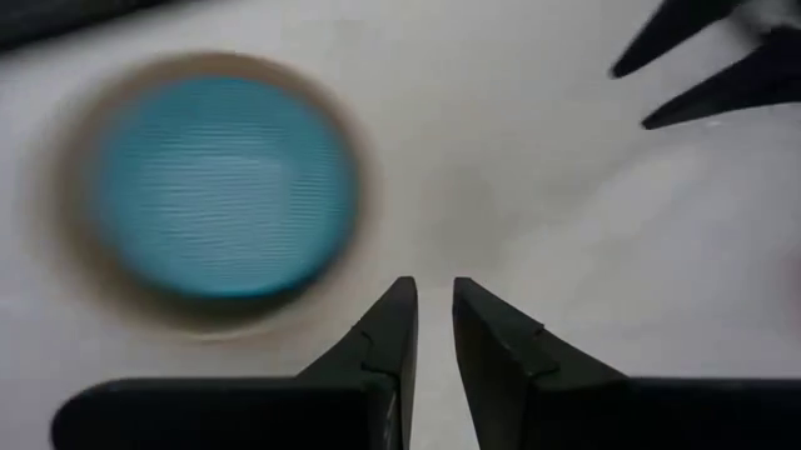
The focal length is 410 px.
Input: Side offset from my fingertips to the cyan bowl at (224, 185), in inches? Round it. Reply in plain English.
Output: Taken left-right from the claw, the cyan bowl at (224, 185) is located 5 inches to the left.
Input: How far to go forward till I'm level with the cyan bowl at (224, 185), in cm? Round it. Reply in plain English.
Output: Ignoring sideways offset, the cyan bowl at (224, 185) is ahead of the fingertips along the approach axis by 14 centimetres.
